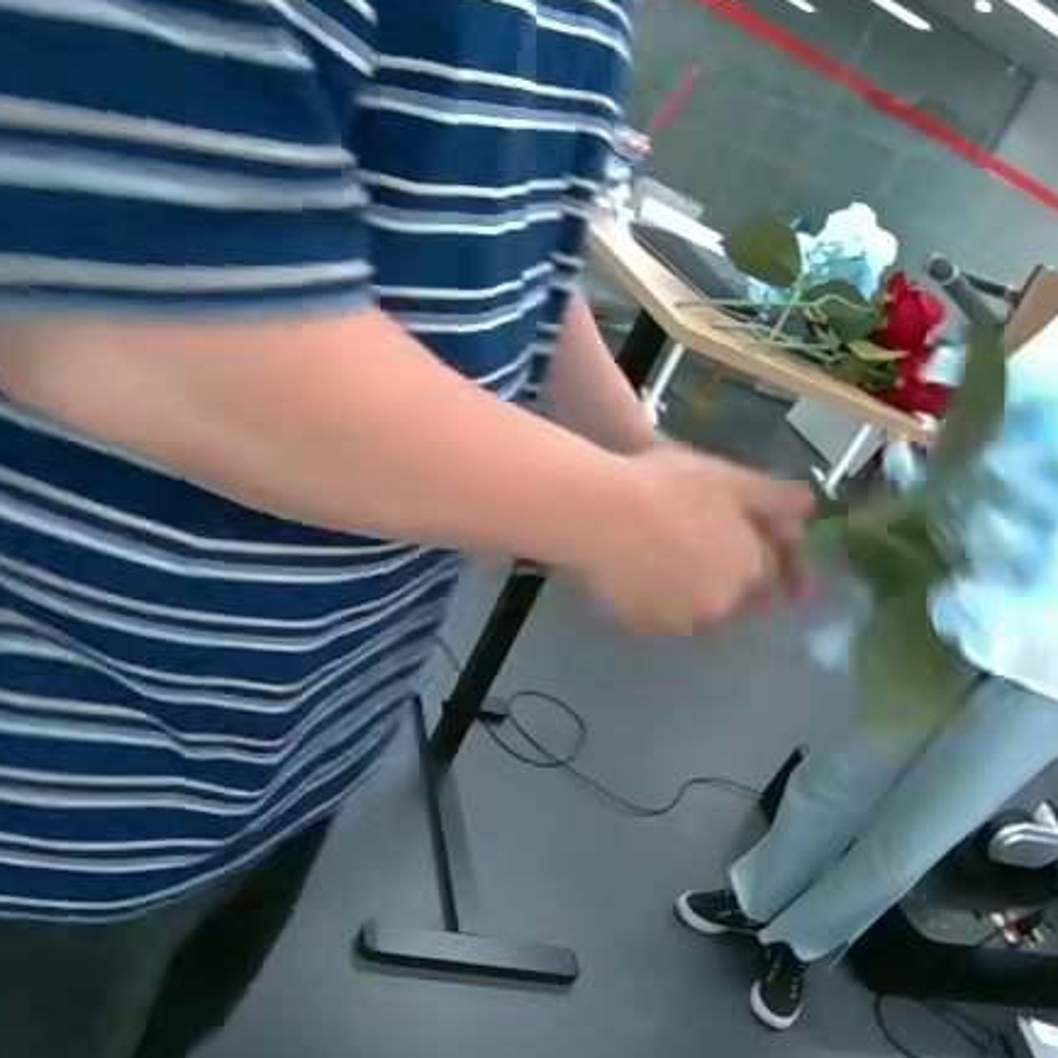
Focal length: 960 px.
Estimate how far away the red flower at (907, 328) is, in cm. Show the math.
Real size ≈ 6.9 cm
Opposite edges: (902, 350), (918, 291)
Size in pixels = sqrt((918 - 902)^2 + (350 - 291)^2) = 61 px
Depth = focal length * real size / size in pixels = 960 * 6.9 / 61 = 108.6 cm
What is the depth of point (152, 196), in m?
0.252
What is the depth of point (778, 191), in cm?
375.5
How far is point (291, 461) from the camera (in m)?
0.316
